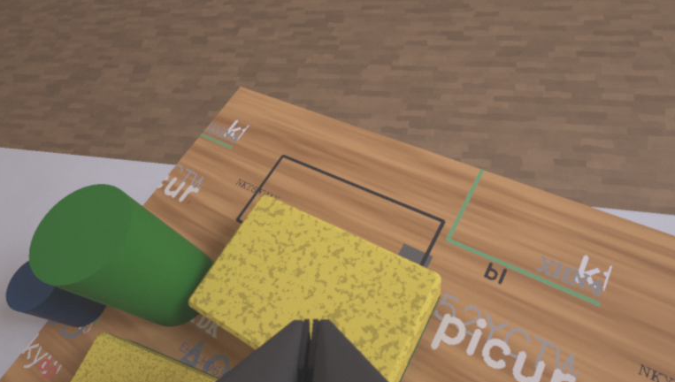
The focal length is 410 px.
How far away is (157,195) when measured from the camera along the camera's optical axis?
270 millimetres

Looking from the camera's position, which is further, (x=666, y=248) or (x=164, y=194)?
(x=164, y=194)

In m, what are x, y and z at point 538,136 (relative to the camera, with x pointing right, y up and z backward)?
(0.540, 0.146, -1.097)

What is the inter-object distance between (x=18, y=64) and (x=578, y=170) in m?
2.166

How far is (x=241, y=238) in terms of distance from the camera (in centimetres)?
20.7

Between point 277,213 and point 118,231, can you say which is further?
point 277,213

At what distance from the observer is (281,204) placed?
21.2 centimetres

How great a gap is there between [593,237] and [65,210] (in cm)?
24.4

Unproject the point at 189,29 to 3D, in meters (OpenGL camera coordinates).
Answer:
(-0.590, 0.644, -1.658)

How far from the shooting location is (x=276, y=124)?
0.919 ft

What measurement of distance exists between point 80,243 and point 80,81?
5.848 ft

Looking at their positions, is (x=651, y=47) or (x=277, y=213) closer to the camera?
(x=277, y=213)

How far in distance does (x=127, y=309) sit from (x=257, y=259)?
2.49 inches

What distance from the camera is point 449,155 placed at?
3.690ft

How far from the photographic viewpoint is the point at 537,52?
1.240 m

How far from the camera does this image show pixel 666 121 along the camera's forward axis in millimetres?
1043

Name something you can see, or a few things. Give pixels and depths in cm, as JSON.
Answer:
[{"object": "cylinder", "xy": [118, 255], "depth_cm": 16.2}, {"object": "sponge", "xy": [318, 282], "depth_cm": 18.7}]

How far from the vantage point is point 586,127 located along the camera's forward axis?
1081 millimetres
